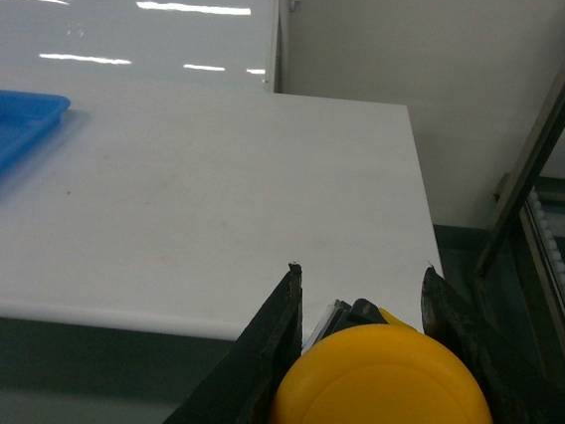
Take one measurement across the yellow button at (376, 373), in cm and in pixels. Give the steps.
Real span: about 3.1 cm
Endpoints: (288, 373), (470, 373)
Span in the image = 470 - 288 = 182 px
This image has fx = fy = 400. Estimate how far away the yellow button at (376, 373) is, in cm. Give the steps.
Distance = focal length * real span / span in the image = 400 * 3.1 / 182 = 6.8 cm
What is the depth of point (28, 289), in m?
0.392
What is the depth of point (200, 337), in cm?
37.5
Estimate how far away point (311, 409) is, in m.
0.065
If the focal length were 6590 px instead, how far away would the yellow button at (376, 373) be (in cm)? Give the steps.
Distance = focal length * real span / span in the image = 6590 * 3.1 / 182 = 112.2 cm
